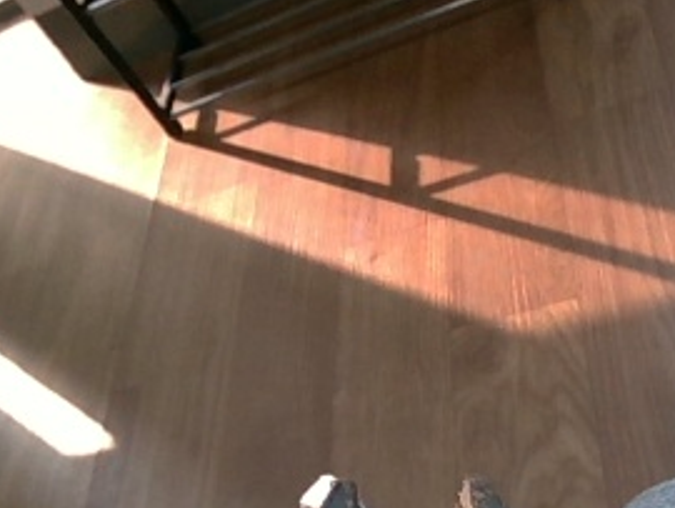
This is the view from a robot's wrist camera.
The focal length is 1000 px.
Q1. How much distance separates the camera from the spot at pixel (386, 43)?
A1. 112.6 centimetres

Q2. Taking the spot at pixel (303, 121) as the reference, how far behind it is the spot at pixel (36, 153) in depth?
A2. 24.8 centimetres

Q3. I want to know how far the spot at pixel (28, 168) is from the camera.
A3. 132.9 centimetres

